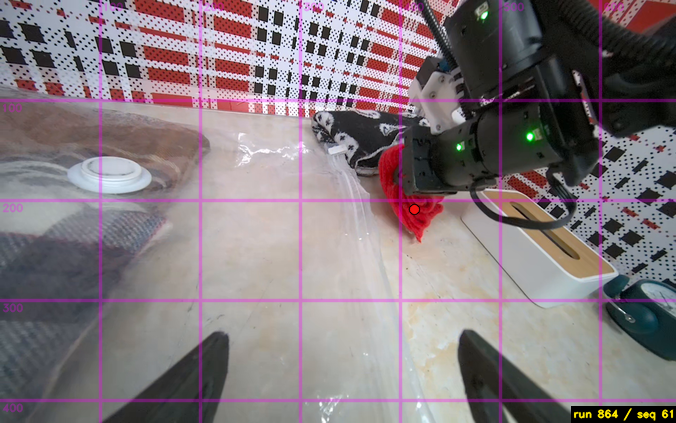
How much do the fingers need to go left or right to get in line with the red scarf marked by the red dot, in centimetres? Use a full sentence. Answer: Measured sideways from the fingers, the position of the red scarf marked by the red dot is 10.2 cm to the right.
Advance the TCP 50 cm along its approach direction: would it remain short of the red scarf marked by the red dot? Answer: No
